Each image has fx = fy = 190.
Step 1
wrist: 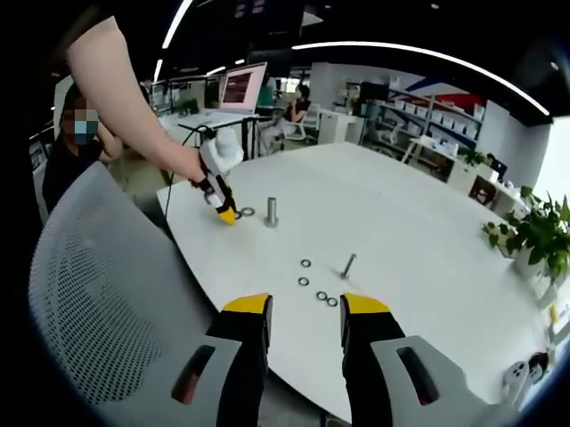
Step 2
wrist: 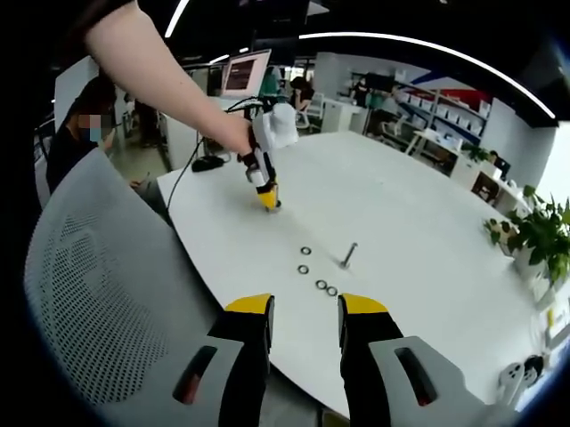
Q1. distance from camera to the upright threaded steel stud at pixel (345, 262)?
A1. 30.7 centimeters

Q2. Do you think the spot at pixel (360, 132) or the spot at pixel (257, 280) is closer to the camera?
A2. The spot at pixel (257, 280)

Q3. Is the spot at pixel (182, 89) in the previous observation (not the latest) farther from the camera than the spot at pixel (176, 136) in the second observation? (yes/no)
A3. Yes

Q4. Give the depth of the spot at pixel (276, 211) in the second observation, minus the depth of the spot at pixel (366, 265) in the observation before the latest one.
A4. 7.6 centimeters

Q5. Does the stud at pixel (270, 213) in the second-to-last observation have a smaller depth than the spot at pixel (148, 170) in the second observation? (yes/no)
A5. Yes

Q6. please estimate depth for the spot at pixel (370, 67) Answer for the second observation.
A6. 393.5 centimeters

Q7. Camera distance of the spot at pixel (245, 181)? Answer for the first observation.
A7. 59.0 centimeters

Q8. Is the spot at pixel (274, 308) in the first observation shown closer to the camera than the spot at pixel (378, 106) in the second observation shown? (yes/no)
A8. Yes

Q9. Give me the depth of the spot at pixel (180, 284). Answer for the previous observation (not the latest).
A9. 26.4 centimeters

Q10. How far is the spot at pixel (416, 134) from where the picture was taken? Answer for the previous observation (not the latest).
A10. 385.7 centimeters

